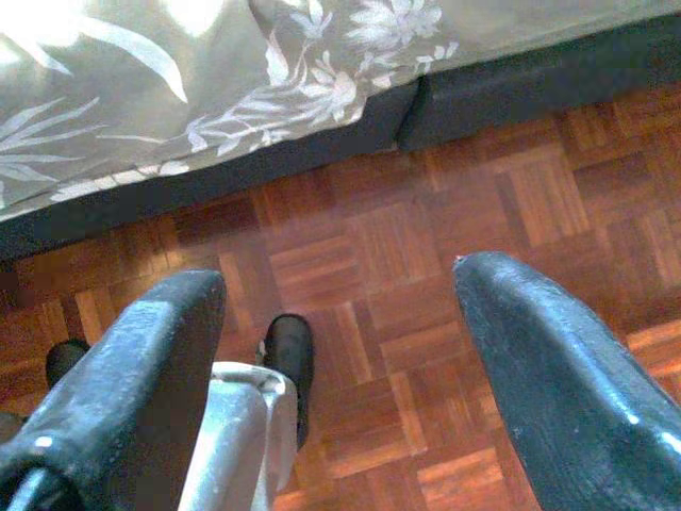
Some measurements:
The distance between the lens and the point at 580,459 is 60 millimeters.
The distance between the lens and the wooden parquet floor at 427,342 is 685 millimeters.
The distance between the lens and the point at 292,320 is 666 millimeters.
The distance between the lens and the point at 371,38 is 347 millimeters.
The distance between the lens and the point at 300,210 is 680 millimeters.
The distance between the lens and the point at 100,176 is 402 millimeters.
